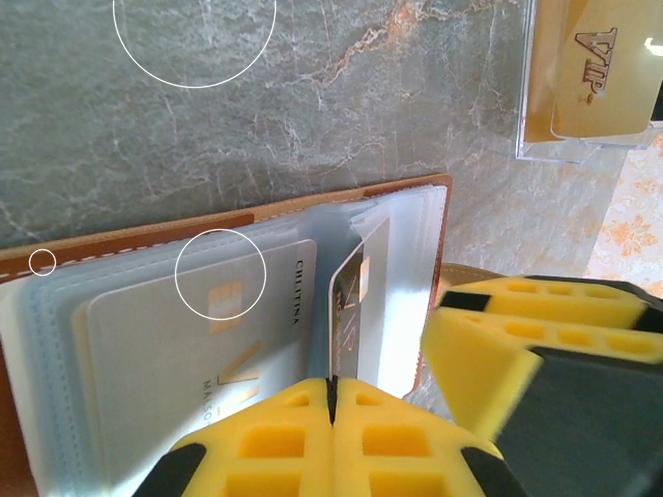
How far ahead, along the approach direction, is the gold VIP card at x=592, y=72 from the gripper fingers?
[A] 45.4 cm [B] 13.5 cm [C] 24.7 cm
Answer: B
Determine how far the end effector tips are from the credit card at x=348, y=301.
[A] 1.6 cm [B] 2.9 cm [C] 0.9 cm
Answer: B
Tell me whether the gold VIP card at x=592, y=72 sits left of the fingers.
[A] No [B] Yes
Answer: A
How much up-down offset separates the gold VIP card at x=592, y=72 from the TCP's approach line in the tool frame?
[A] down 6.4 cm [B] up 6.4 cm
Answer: B
